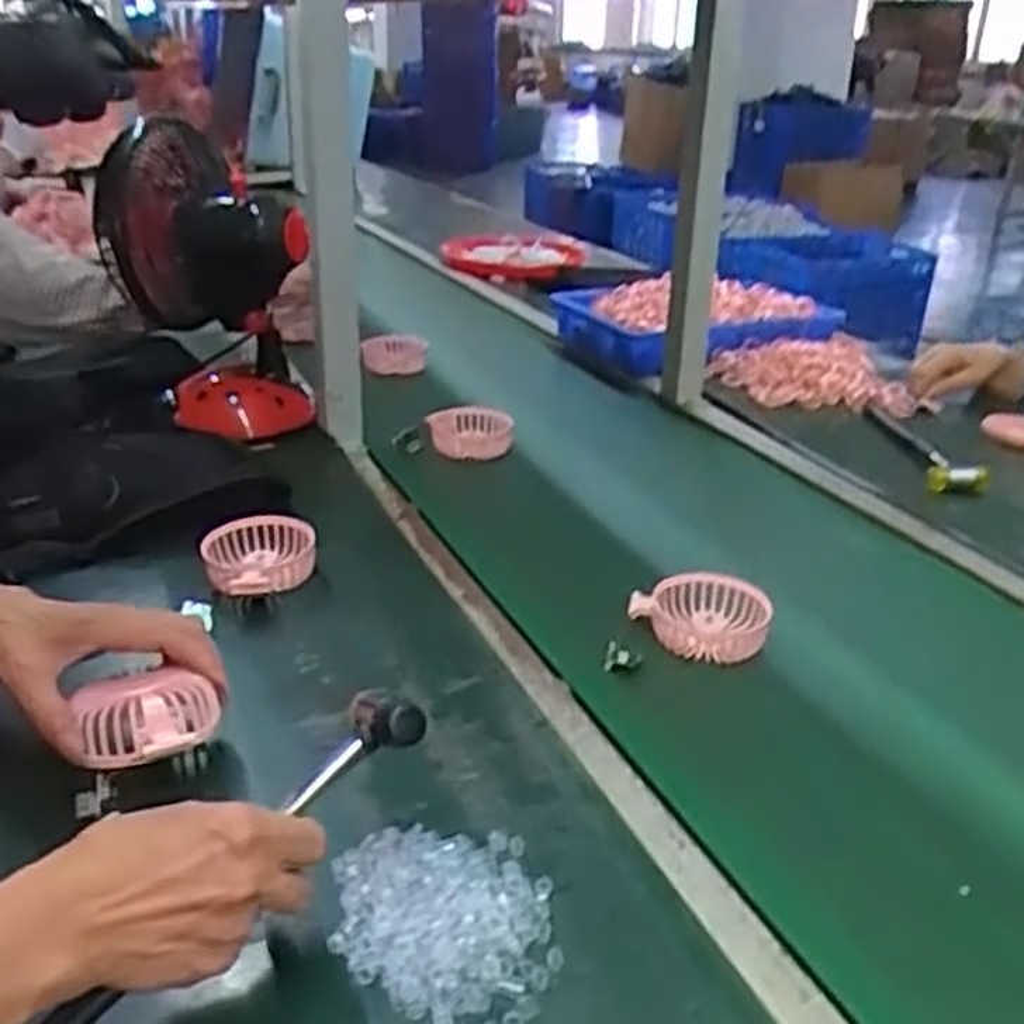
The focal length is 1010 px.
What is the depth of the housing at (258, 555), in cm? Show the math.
Edge pixels: (200, 554), (316, 554)
True size ≈ 9.6 cm
Apparent size = 316 - 200 = 116 px
Depth = focal length * true size / apparent size = 1010 * 9.6 / 116 = 83.6 cm
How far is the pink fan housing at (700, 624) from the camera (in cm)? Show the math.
Edge pixels: (627, 604), (770, 626)
True size ≈ 11.0 cm
Apparent size = sqrt((770 - 627)^2 + (626 - 604)^2) = 145 px
Depth = focal length * true size / apparent size = 1010 * 11.0 / 145 = 76.6 cm
